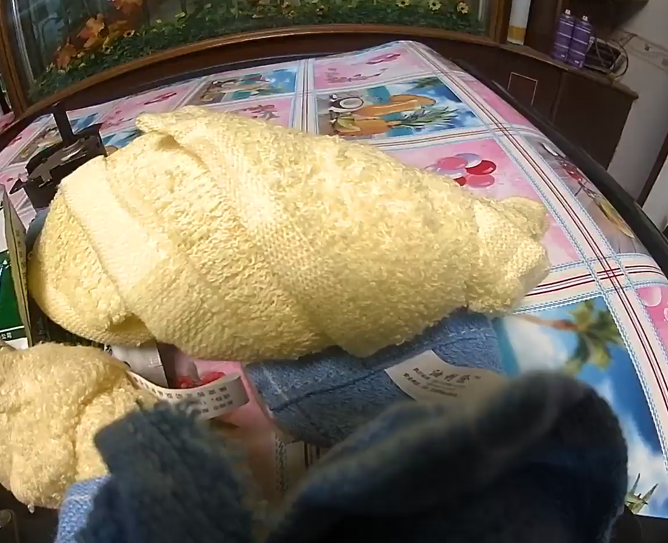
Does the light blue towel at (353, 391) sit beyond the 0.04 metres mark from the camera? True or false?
true
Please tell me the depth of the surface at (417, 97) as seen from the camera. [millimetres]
about 300 millimetres
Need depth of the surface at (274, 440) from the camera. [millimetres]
about 108 millimetres
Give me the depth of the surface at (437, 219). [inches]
about 3.0 inches
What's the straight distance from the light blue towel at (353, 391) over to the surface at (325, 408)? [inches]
about 0.4 inches
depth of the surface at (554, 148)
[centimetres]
about 22.0 centimetres
